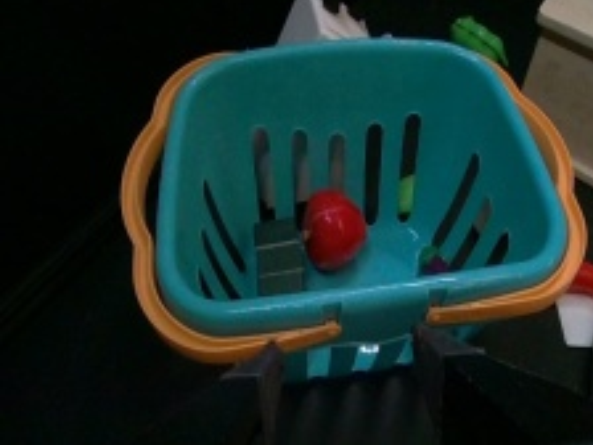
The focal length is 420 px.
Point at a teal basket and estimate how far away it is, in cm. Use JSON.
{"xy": [250, 136], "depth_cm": 33.3}
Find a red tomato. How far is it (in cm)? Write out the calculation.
Position in the image: (334, 231)
Opposite edges: (305, 230), (366, 230)
Apparent size = 366 − 305 = 61 px
True size ≈ 5.3 cm
Depth = focal length × true size ÷ apparent size = 420 × 5.3 ÷ 61 = 36.5 cm
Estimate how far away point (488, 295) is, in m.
0.215
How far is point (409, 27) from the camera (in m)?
0.598
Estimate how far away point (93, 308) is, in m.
0.357
